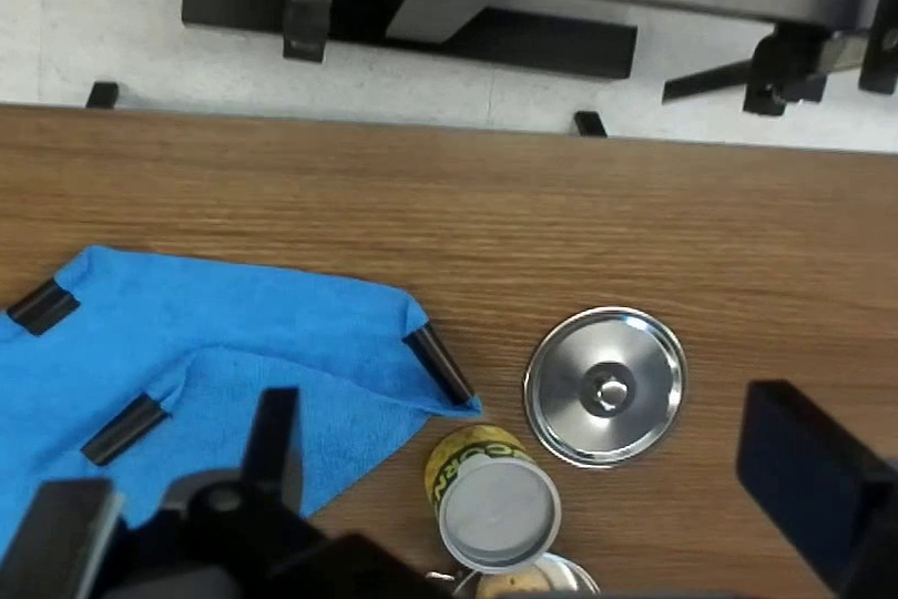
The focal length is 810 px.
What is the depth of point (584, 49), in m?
1.194
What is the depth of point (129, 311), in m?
0.468
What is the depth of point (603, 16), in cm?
119.2
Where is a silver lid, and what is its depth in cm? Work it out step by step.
Location: (606, 373)
Edges: (524, 387), (684, 387)
Apparent span = 684 - 524 = 160 px
True span ≈ 9.6 cm
Distance from the camera = focal length * true span / apparent span = 810 * 9.6 / 160 = 48.6 cm
